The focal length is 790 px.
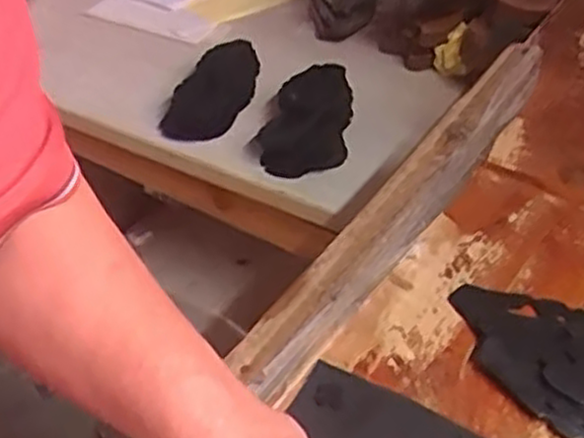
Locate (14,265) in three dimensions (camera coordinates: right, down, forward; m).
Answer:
(-0.137, 0.023, 0.384)

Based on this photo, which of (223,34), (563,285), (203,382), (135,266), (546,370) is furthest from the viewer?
(223,34)

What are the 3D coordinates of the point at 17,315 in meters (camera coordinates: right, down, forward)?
(-0.136, 0.048, 0.384)

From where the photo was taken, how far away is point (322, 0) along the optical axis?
1250 mm

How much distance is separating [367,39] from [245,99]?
302 millimetres

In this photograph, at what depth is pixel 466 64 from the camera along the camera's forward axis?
1.173 m

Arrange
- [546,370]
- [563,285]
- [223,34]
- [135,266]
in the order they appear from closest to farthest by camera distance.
[135,266] < [546,370] < [563,285] < [223,34]

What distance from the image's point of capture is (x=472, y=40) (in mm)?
1171

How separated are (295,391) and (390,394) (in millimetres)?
55

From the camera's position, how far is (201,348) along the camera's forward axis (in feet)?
1.242

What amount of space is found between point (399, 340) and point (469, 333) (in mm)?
45

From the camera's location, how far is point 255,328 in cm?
47.2

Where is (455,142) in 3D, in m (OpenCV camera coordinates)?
(0.131, -0.061, 0.637)

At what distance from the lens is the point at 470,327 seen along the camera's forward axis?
0.510 m

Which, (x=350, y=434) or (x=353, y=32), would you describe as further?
(x=353, y=32)

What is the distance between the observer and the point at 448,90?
1.191m

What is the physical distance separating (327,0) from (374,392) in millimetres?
892

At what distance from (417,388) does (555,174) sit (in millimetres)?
268

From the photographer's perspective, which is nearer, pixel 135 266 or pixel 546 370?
pixel 135 266

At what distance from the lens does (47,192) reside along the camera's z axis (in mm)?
389

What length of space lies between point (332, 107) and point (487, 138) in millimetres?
380

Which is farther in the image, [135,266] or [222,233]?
[222,233]

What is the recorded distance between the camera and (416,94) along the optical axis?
3.923 ft
